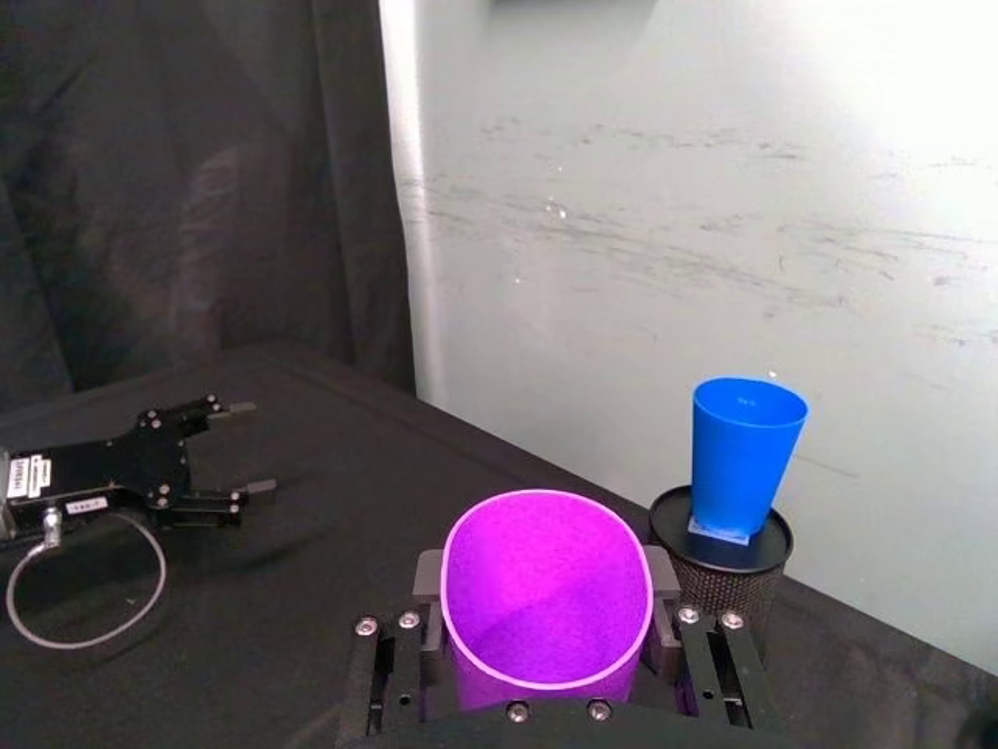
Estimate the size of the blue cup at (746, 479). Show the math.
Actual size ≈ 9.5 cm
Edge pixels: (744, 536), (751, 380)
Size in the image = √((751 − 744)² + (536 − 380)²) = 156 px
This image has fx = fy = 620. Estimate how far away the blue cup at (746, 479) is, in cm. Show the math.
Distance from the camera = focal length × actual size ÷ size in the image = 620 × 9.5 ÷ 156 = 37.8 cm
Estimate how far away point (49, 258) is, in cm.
74.2
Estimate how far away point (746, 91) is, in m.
0.628
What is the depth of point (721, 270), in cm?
70.9
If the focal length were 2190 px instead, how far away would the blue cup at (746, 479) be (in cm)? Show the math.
Distance from the camera = focal length × actual size ÷ size in the image = 2190 × 9.5 ÷ 156 = 133.4 cm
